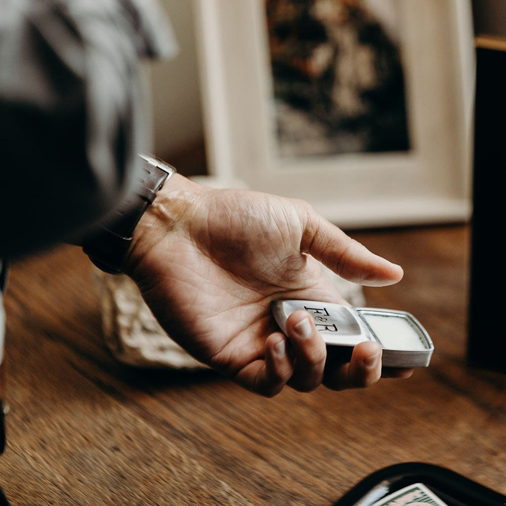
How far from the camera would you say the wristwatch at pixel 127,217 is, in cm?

around 46 cm

